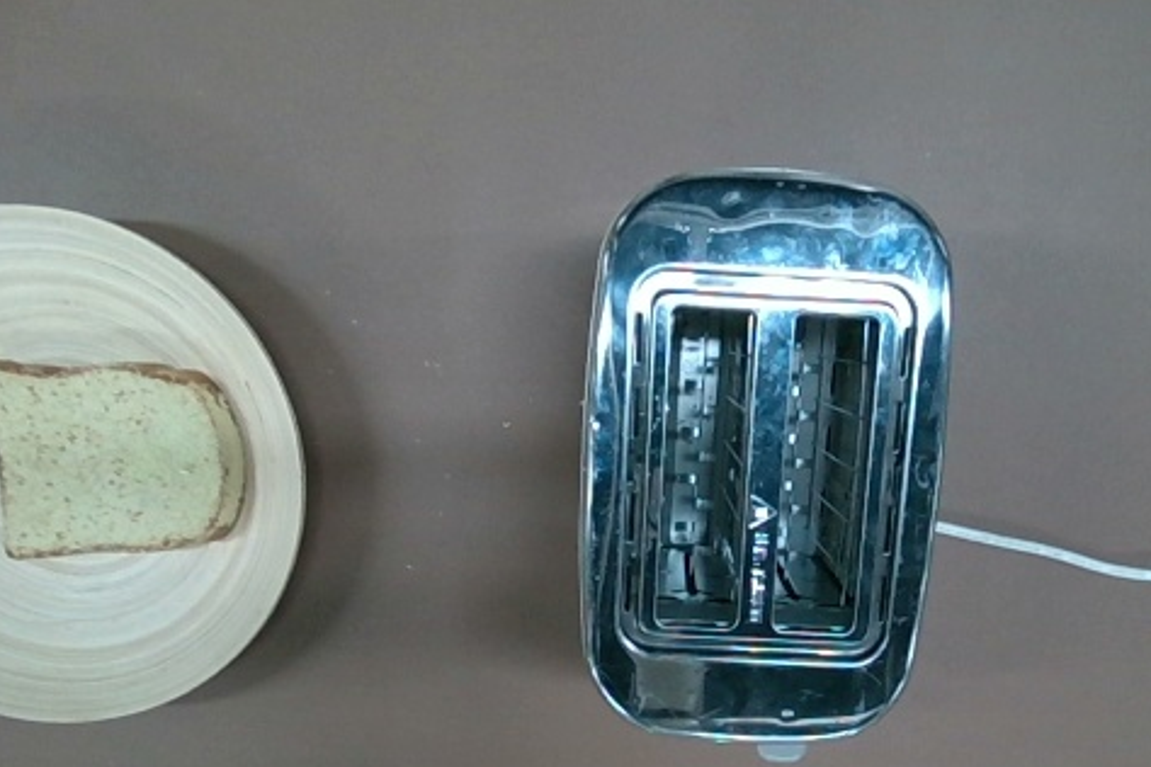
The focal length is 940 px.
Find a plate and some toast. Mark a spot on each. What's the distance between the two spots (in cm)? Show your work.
Plate: pixel (44, 625), depth ≈ 57.1 cm
Toast: pixel (110, 462), depth ≈ 54.5 cm
Difference across the image ≈ 11.4 cm
Depth difference = 57.1 - 54.5 = 2.6 cm
Straight-line distance = √(difference across the image² + depth difference²) = √(11.4² + 2.6²) = 11.7 cm
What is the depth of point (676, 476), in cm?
50.6
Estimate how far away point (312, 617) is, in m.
0.596
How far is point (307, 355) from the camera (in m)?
0.569
